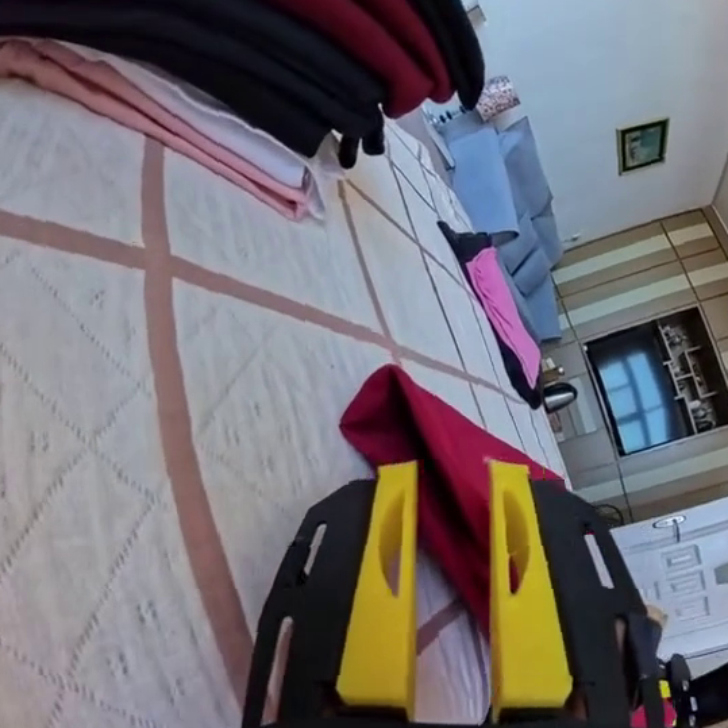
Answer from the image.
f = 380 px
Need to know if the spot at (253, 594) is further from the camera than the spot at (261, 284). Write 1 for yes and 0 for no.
0
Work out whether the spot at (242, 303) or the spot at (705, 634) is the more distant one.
the spot at (705, 634)
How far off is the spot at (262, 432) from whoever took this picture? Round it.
approx. 16cm
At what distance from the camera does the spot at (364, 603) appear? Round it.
approx. 7cm
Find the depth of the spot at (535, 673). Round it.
approx. 5cm
